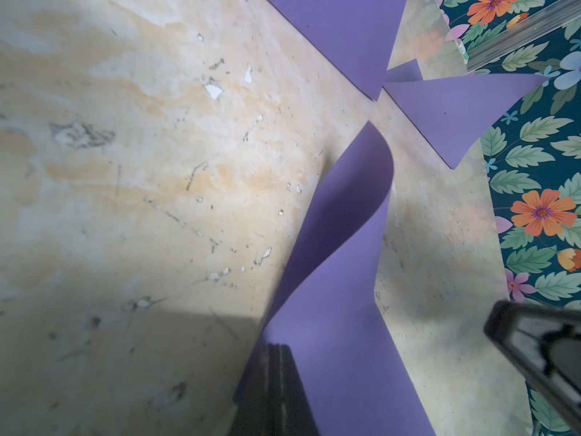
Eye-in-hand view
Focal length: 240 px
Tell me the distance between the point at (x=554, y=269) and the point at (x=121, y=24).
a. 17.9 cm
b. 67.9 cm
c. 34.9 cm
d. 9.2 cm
b. 67.9 cm
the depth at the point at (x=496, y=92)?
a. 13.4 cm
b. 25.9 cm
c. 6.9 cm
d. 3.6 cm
b. 25.9 cm
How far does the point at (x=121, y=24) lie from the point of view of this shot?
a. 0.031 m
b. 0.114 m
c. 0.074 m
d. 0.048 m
c. 0.074 m
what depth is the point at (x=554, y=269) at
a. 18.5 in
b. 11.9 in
a. 18.5 in
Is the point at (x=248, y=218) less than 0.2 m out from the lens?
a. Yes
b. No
a. Yes
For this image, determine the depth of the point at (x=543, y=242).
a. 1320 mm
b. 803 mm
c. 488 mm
c. 488 mm
